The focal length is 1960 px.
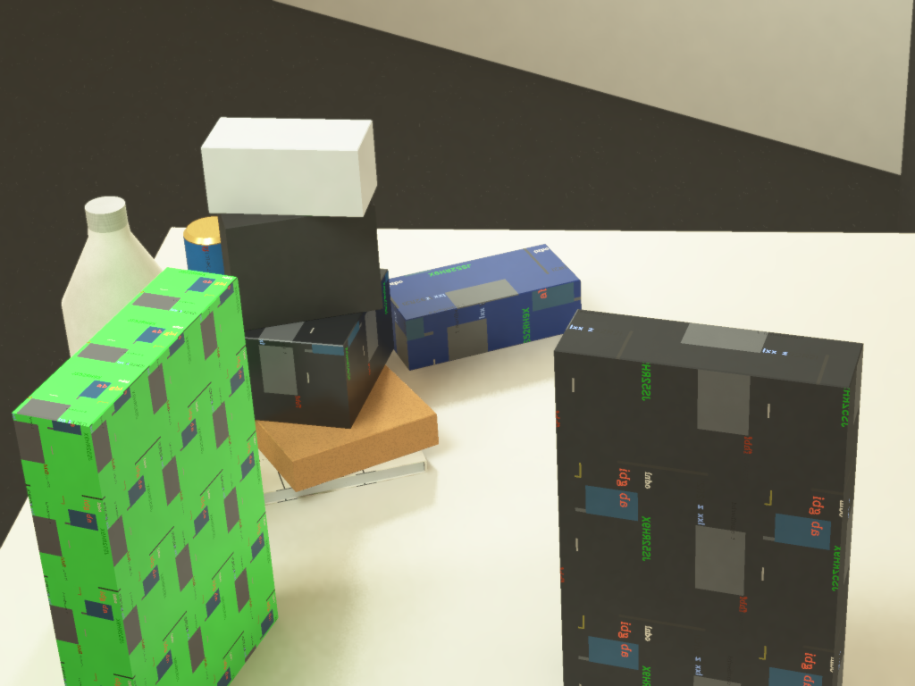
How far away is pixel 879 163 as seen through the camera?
3986mm

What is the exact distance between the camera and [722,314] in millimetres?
1905

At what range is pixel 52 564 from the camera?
128.7 cm

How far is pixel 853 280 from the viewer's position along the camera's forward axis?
1.951 metres

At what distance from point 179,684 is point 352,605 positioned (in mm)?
197

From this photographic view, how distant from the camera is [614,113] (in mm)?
4301

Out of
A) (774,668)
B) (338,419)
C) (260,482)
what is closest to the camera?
(774,668)

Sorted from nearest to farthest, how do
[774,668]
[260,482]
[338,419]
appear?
1. [774,668]
2. [260,482]
3. [338,419]

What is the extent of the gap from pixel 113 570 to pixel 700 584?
1.307ft

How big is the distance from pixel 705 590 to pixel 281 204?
1.660ft

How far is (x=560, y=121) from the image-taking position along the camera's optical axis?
168.56 inches

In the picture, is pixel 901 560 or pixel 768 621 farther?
pixel 901 560

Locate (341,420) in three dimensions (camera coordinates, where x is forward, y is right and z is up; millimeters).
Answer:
(1671, -99, -66)

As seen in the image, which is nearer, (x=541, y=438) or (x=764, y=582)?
(x=764, y=582)

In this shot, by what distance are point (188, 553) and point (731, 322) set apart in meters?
0.714

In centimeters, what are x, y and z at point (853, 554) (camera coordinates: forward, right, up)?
(156.1, 31.6, -16.9)

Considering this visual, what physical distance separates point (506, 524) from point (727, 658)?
297 mm

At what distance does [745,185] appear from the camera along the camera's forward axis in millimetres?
3958

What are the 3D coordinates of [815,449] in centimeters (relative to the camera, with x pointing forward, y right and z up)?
(126.4, 23.1, -6.9)

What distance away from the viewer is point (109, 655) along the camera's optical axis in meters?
1.310

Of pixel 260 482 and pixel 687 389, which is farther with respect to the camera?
pixel 260 482

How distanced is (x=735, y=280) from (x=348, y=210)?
510mm

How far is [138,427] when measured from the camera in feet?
4.167
